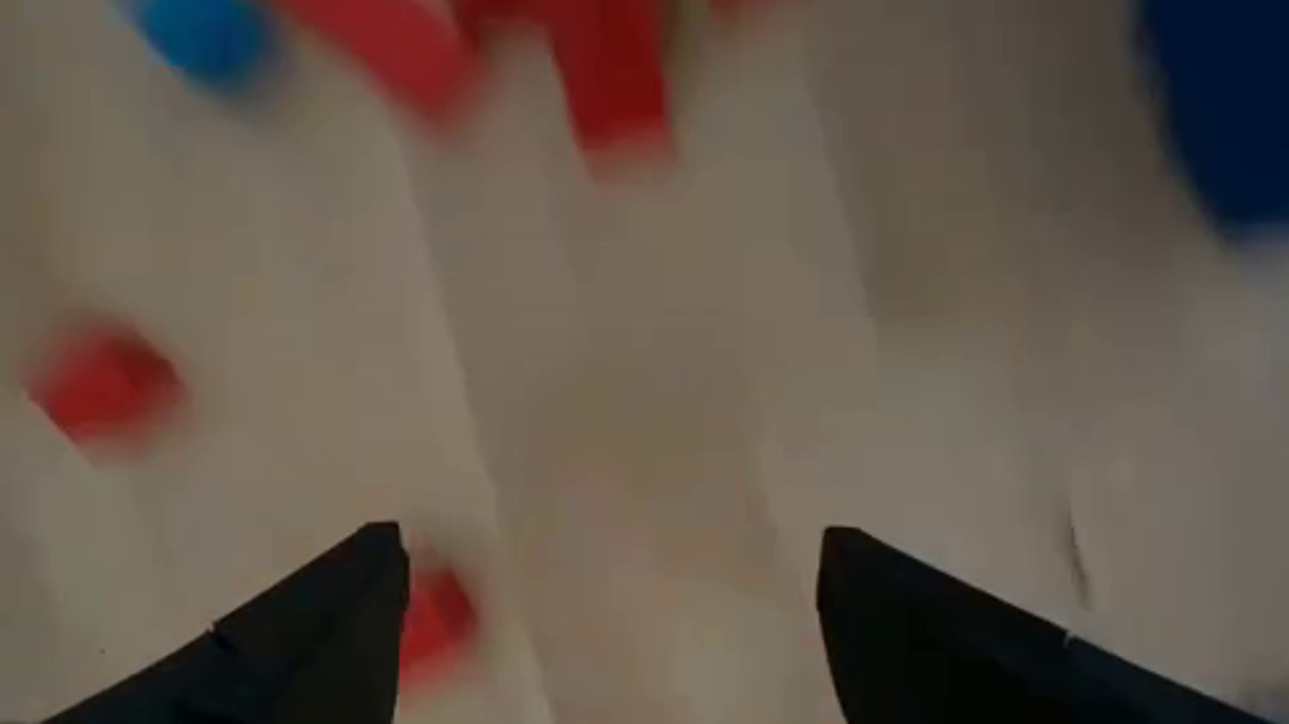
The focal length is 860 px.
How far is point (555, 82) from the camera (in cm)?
27.5
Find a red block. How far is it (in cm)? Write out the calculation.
Location: (108, 386)
Endpoints: (63, 430), (148, 344)
Apparent size = sqrt((148 - 63)**2 + (430 - 344)**2) = 121 px
Physical size ~ 3.9 cm
Depth = focal length * physical size / apparent size = 860 * 3.9 / 121 = 27.7 cm
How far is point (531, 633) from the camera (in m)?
0.286
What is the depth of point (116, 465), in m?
0.306
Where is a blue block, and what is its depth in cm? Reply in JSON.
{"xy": [200, 19], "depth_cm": 26.0}
